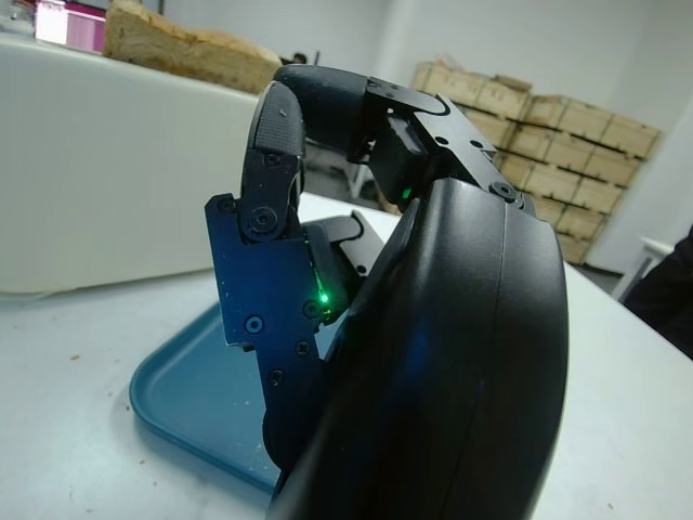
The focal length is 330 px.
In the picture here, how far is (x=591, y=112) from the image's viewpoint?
2584 millimetres

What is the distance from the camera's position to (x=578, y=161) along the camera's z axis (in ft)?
9.287

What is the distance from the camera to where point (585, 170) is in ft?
9.454

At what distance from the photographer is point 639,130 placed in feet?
8.737

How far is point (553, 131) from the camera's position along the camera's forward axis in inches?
105.58

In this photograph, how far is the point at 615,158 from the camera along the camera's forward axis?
2.812 m

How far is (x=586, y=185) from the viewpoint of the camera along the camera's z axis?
297.6 centimetres

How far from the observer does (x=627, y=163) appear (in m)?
2.834
